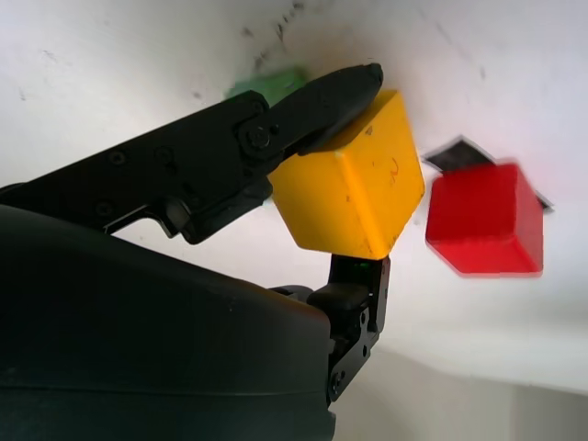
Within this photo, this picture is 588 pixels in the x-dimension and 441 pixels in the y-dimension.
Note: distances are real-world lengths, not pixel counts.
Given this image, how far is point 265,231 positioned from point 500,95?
11.02 inches

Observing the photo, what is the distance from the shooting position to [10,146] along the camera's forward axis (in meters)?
0.394

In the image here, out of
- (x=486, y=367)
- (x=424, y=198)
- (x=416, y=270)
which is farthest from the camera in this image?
(x=486, y=367)

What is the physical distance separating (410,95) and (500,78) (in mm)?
38

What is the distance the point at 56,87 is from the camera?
0.259m

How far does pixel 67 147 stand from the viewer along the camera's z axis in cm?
35.0

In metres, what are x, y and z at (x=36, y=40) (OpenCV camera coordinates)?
(-0.162, -0.110, 0.219)

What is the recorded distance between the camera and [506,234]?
0.567 ft

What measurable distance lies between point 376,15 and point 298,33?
0.118ft

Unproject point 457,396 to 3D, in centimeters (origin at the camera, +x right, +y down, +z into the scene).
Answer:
(43.5, 48.9, 100.2)

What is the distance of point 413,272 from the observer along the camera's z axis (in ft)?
1.224

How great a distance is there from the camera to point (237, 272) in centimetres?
60.9

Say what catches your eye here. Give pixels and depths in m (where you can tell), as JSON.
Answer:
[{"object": "green block", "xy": [266, 84], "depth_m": 0.192}, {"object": "yellow block", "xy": [350, 189]}]

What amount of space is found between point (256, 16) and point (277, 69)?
2.8 centimetres

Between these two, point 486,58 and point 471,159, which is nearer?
point 486,58

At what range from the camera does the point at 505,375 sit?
2.406 feet

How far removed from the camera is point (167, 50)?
0.631ft
